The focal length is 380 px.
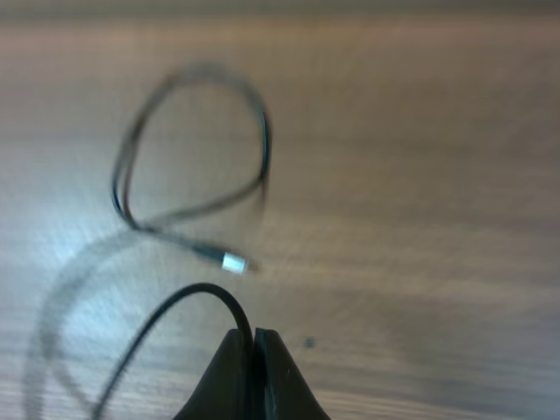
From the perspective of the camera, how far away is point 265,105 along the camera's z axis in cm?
24.0

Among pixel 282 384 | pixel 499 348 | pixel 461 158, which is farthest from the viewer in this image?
pixel 461 158

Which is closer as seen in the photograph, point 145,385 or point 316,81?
point 145,385

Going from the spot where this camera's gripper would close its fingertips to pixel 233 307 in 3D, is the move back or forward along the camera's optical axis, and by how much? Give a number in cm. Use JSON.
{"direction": "forward", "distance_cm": 11.4}

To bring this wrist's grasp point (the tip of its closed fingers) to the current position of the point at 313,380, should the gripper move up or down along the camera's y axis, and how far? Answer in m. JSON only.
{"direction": "down", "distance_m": 0.054}

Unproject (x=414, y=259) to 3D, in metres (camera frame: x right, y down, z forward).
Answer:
(0.072, 0.027, 0.209)

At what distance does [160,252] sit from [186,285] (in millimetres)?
25

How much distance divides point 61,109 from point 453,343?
0.923 feet

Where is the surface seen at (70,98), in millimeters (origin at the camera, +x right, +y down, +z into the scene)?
(-146, -78, 253)

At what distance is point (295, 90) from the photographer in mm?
241

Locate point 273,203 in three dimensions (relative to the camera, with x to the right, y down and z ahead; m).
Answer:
(-0.004, -0.004, 0.223)

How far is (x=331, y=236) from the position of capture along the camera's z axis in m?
0.216

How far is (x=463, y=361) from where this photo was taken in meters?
0.195

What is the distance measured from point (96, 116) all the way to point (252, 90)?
108 mm

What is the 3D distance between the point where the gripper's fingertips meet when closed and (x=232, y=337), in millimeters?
12

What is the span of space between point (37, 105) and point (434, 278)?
10.98 inches

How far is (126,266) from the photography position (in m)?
0.219

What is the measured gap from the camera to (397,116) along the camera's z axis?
231 mm

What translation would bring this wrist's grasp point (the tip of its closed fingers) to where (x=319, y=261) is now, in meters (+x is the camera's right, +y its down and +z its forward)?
(0.028, -0.006, 0.118)

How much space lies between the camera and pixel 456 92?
0.763 feet

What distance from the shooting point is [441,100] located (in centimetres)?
23.2

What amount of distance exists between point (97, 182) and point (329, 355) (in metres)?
0.174

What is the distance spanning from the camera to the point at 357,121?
232 mm

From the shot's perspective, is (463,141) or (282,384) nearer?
(282,384)

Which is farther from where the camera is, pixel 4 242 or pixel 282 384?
pixel 4 242

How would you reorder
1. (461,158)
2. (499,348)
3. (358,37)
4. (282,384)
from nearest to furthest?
(282,384) → (499,348) → (461,158) → (358,37)

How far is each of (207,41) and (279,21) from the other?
5.1 cm
